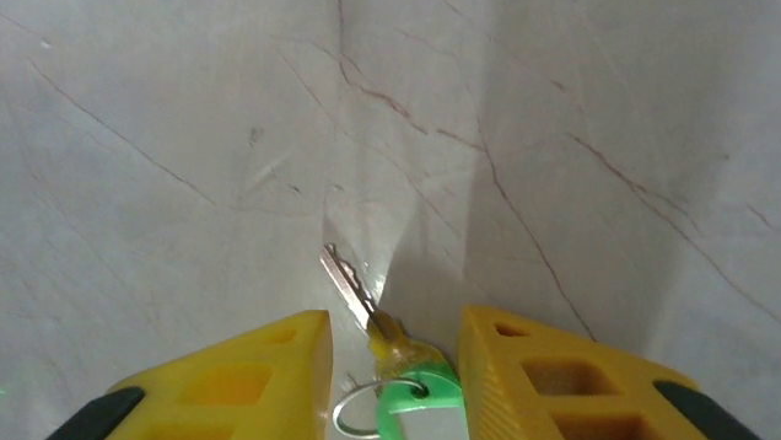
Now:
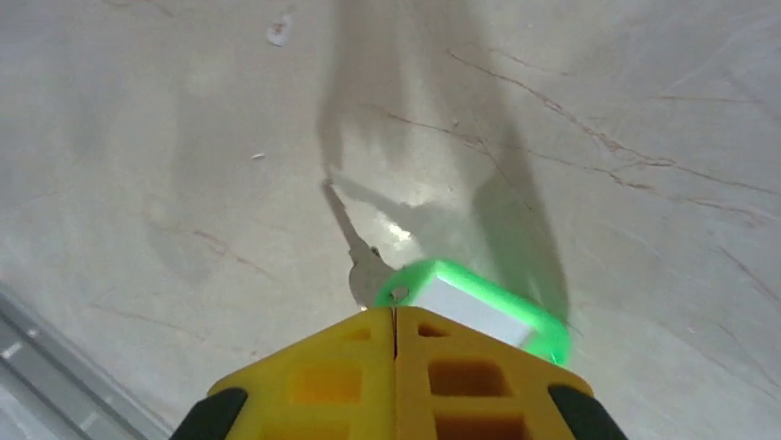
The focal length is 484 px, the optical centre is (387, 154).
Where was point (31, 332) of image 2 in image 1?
out of view
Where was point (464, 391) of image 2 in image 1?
on the gripper
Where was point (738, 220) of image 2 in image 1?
out of view
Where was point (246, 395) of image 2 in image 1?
on the gripper
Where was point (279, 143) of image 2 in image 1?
out of view
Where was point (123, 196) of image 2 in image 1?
out of view
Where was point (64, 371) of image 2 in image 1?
out of view
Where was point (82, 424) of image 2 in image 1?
out of view
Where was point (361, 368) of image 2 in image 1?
on the gripper
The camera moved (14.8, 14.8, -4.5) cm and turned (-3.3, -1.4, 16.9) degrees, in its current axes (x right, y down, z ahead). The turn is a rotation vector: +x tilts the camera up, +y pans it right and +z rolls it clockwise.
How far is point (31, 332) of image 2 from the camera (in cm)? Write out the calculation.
Match in image 1: out of view, so can't triangulate
Depth ~ 21.7 cm
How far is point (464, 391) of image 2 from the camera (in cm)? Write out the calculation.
Match in image 1: it moves with the camera, so can't triangulate
Depth ~ 7.3 cm
